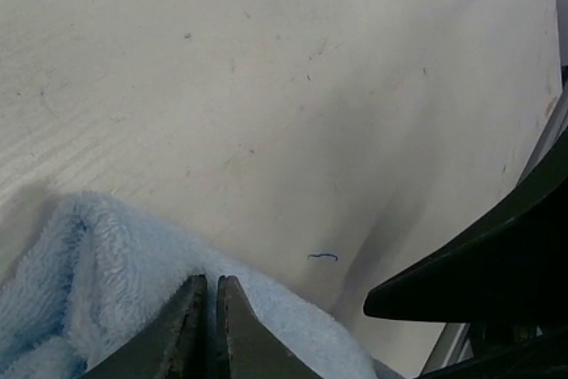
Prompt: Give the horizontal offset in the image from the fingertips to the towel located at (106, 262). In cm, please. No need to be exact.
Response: left: 3 centimeters

